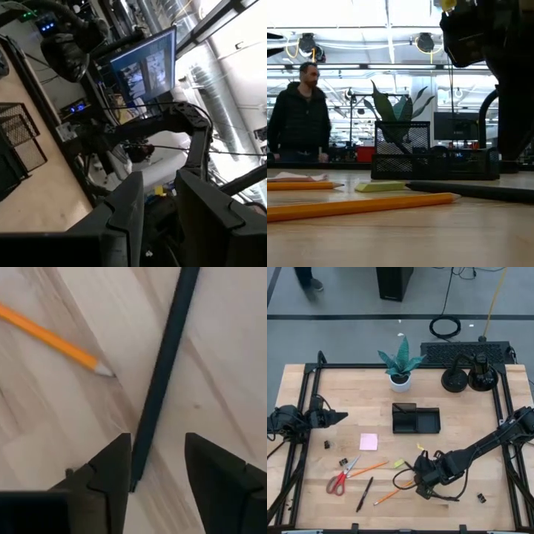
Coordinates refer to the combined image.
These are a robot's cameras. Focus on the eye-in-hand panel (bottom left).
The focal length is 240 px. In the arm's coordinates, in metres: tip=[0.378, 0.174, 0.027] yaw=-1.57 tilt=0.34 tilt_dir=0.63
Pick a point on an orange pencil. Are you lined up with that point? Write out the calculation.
Orange pencil: at (14, 318)
Going straight down, the gripper lands at: (163, 428)
Gap right in the image: about -0.091 m
Gap up in the image: about 0.067 m
Image right, in the arm's axes = (cos(yaw), sin(yaw)) = (cos(-1.57), sin(-1.57)) = (0.001, -1.000)
Image up, in the arm's axes = (-sin(yaw), cos(yaw)) = (1.000, 0.001)
Move = gap right * image right + gap up * image up = -0.091 * (0.001, -1.000) + 0.067 * (1.000, 0.001) = (0.067, 0.091) m
New position = tip + move = (0.378, 0.174) + (0.067, 0.091) = (0.445, 0.265) m
Distance to move = sqrt(0.067^2 + 0.091^2) = 0.113 m
Lined up (within 0.02 m)? 0.113 >= 0.02, so no
